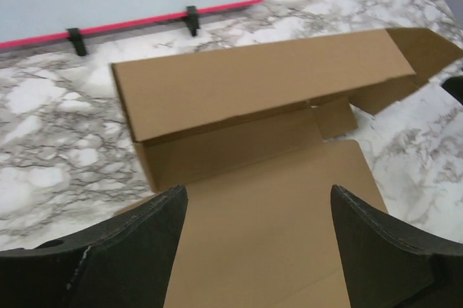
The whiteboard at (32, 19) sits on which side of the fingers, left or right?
left

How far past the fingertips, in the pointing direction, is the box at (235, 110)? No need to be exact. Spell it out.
eight centimetres

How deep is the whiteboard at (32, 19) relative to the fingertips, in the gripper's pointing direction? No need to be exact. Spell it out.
twenty-four centimetres

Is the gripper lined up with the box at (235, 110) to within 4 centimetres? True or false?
true

